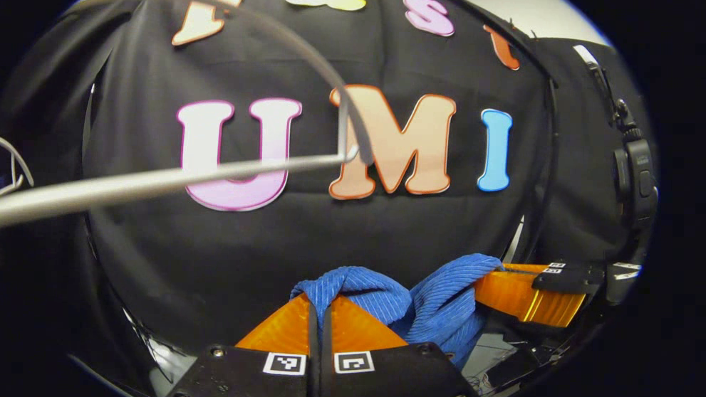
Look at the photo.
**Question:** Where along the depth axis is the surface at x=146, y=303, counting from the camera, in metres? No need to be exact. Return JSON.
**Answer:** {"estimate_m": 0.42}

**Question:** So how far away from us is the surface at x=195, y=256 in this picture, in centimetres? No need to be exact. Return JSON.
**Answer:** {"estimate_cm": 45}

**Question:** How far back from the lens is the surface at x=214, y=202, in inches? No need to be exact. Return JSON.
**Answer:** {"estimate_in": 18}

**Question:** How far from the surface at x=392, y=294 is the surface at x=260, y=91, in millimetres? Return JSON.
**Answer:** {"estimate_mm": 537}

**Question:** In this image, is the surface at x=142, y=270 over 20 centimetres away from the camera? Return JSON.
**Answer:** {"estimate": true}

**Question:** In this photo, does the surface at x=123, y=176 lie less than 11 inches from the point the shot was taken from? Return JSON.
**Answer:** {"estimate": false}

